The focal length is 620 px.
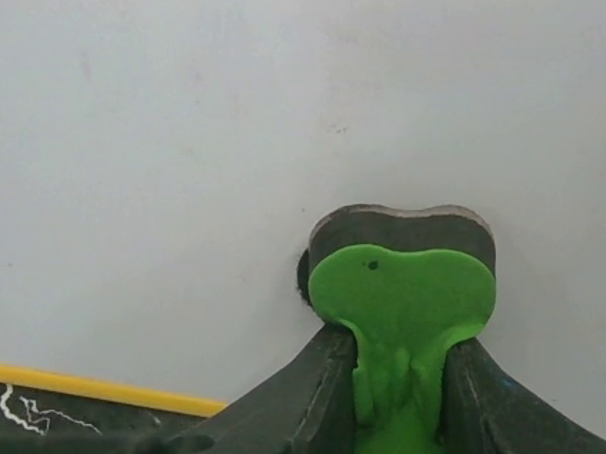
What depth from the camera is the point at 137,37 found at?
0.13 m

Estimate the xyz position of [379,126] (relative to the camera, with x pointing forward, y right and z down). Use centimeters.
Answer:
(13.4, 1.7, -2.2)

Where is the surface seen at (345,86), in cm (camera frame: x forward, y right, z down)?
(13.2, 0.9, -2.9)

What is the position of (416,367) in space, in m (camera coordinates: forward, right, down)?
(0.123, 0.023, 0.029)

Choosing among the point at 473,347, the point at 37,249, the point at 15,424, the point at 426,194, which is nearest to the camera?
the point at 473,347

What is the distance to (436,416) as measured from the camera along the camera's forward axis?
124 mm

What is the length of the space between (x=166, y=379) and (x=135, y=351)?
0.037 ft

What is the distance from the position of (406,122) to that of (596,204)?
0.155ft

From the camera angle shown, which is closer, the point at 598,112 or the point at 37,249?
the point at 598,112

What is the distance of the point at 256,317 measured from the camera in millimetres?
160

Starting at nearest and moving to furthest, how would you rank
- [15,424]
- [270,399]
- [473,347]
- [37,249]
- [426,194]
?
[270,399], [473,347], [426,194], [37,249], [15,424]

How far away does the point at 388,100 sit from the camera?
132 mm

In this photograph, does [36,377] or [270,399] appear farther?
[36,377]

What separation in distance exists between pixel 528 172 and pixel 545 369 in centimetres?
5.4

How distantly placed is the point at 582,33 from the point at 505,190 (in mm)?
36

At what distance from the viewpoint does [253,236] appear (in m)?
0.15

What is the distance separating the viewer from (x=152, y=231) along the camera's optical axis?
0.506 ft

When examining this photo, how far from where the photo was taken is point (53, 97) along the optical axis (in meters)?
0.14

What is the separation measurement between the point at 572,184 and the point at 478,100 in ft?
0.09

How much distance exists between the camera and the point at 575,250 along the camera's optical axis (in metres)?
0.14

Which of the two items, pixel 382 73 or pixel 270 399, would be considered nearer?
pixel 270 399

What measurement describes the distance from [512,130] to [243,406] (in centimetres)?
8.1

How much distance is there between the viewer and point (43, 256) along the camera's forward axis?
0.16 metres
